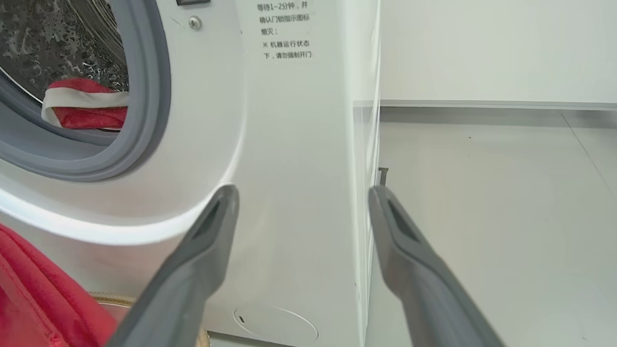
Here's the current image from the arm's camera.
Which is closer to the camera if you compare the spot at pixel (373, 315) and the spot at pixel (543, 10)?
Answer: The spot at pixel (373, 315).
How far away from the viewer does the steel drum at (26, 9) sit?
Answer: 0.445m.
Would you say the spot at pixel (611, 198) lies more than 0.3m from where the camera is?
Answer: Yes.
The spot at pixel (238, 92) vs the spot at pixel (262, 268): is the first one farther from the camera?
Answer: No.
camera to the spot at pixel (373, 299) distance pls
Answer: 0.489m.
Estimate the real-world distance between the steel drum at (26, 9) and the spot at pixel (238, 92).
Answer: 0.476m.
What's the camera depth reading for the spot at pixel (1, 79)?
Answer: 0.338m.
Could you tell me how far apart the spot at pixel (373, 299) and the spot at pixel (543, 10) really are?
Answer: 0.617m.
